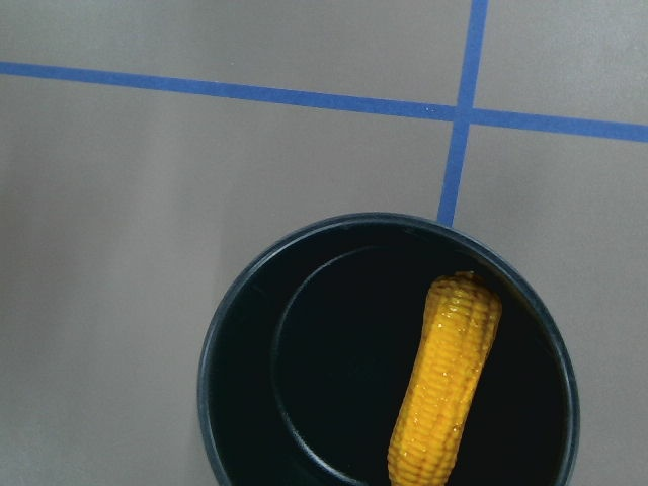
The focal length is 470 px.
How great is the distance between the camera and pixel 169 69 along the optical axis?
0.345 metres

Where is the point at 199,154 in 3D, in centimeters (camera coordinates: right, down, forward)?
(-8.9, -6.3, 33.6)

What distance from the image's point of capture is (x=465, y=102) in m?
0.298

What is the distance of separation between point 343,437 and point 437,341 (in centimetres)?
9.9

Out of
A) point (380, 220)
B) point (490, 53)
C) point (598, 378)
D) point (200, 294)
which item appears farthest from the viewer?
point (200, 294)

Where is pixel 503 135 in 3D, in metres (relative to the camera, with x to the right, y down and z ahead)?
(0.112, -0.066, 0.292)

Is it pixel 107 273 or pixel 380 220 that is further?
pixel 107 273

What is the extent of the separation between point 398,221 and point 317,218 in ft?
0.344

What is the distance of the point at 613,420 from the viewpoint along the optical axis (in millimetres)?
271

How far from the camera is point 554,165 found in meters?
0.285

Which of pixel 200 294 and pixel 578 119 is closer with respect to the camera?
pixel 578 119

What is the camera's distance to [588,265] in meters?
0.278

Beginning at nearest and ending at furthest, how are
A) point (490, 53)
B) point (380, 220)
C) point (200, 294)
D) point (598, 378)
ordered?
1. point (380, 220)
2. point (598, 378)
3. point (490, 53)
4. point (200, 294)

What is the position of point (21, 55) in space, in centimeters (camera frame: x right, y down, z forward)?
(-24.3, -15.0, 37.4)

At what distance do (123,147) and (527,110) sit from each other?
0.283 metres

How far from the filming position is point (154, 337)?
1.103ft

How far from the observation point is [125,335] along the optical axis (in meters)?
0.341

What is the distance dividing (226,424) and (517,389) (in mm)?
165

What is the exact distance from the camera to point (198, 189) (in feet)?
1.098

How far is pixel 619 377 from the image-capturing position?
271 millimetres

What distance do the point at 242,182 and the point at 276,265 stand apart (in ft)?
0.327

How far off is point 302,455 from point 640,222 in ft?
0.819
